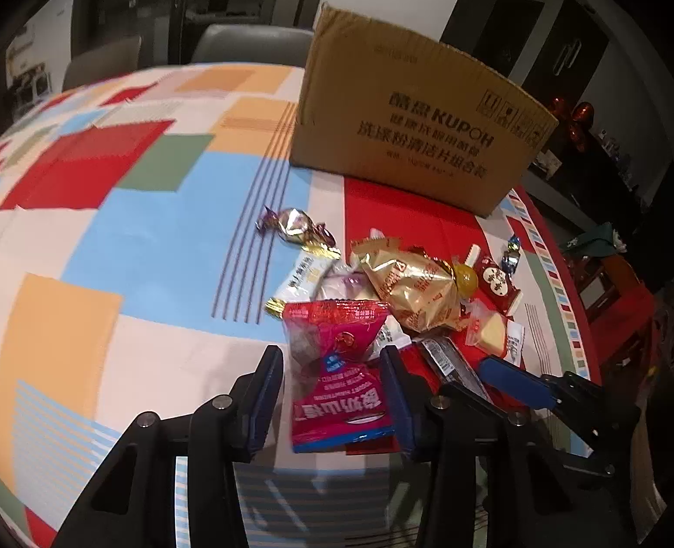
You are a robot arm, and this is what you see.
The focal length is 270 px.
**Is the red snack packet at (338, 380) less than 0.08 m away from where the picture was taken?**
no

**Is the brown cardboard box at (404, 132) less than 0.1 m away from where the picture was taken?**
no

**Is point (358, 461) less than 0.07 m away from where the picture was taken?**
no

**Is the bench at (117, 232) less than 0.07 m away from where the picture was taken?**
no

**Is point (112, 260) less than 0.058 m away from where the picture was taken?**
no

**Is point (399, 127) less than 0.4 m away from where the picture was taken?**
yes

